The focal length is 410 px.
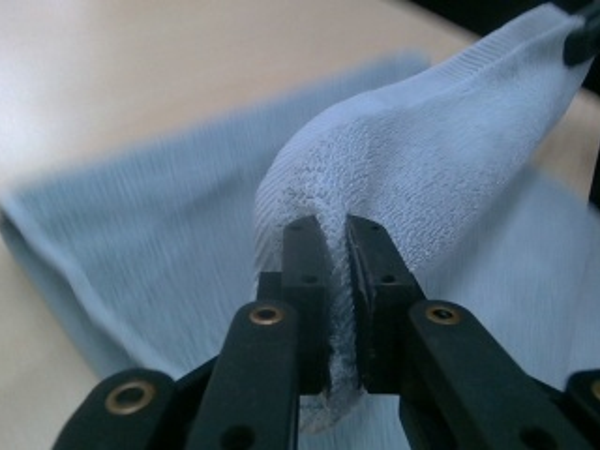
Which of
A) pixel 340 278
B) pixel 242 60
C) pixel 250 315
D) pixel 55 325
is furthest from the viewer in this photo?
pixel 242 60

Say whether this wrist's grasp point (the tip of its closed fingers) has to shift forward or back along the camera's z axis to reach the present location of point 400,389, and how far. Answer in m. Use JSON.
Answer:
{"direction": "back", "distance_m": 0.037}

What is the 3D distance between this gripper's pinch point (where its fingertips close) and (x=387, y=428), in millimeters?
109

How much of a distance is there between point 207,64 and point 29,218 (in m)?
0.193

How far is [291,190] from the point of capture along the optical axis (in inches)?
4.46

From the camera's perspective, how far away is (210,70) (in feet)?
1.070

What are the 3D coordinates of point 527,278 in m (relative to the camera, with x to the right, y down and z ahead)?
(0.142, 0.033, 0.255)

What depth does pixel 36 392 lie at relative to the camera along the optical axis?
15.0 cm

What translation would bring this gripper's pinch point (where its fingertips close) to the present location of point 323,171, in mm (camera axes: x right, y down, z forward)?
(-1, -23, 3)

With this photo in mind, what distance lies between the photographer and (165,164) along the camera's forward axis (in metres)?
0.247

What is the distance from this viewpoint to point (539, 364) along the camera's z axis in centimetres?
22.1

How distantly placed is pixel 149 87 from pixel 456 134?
215 millimetres

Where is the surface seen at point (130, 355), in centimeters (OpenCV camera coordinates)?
(-7.3, 5.6, 17.2)

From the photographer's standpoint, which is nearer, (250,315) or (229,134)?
(250,315)

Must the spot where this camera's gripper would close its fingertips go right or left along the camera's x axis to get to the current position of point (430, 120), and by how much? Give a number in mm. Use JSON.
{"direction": "right", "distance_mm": 50}

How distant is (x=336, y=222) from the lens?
4.20 inches

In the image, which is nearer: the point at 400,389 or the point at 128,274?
the point at 400,389

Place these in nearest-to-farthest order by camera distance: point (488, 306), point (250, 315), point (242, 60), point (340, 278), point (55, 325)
point (250, 315), point (340, 278), point (55, 325), point (488, 306), point (242, 60)

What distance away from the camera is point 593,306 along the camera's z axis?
265 millimetres

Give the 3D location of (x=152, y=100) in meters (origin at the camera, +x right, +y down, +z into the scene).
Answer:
(-0.102, -0.087, 0.281)

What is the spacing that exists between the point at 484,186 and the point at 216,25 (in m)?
0.306

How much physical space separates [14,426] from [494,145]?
230 mm

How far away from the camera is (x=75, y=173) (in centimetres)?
22.1

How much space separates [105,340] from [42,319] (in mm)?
27

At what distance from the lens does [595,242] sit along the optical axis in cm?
30.7

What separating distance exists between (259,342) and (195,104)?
260mm

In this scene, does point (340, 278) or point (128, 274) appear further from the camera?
point (128, 274)
